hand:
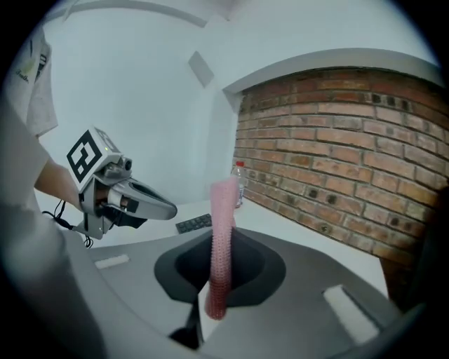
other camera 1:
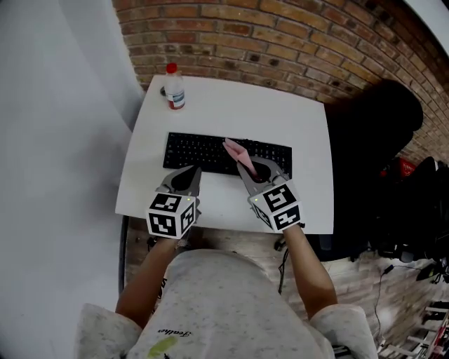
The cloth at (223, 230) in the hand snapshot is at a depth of eight centimetres.
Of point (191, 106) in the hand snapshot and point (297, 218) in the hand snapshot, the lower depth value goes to point (297, 218) in the hand snapshot.
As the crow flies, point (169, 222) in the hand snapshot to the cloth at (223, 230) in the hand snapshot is thirty-four centimetres.
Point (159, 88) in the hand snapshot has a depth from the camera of forty-eight centimetres.
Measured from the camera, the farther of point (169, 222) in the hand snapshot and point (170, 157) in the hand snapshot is point (170, 157) in the hand snapshot.
